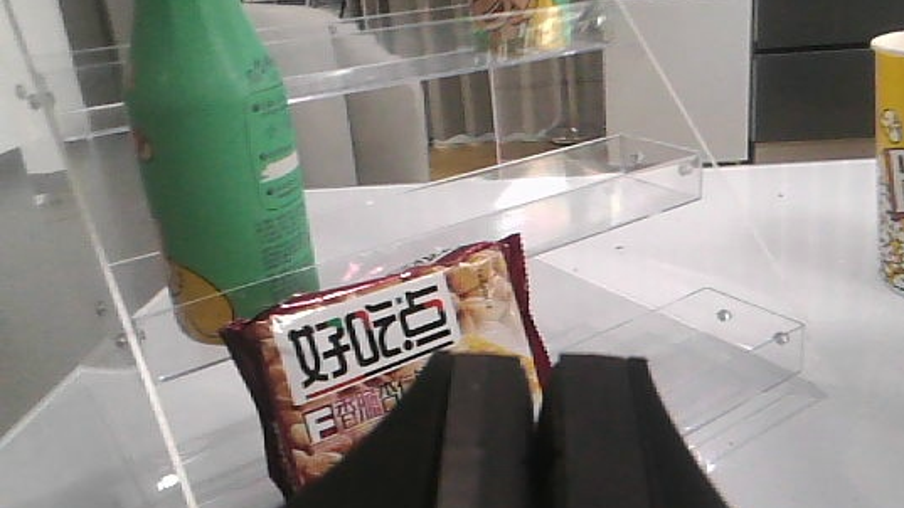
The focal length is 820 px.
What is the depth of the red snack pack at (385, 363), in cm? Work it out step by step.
Real size ≈ 13.0 cm
Endpoints: (256, 408), (529, 313)
Apparent size = sqrt((529 - 256)^2 + (408 - 313)^2) = 289 px
Depth = focal length * real size / apparent size = 820 * 13.0 / 289 = 36.9 cm
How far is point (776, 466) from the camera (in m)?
0.422
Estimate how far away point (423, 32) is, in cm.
47.0
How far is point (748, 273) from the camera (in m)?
0.653
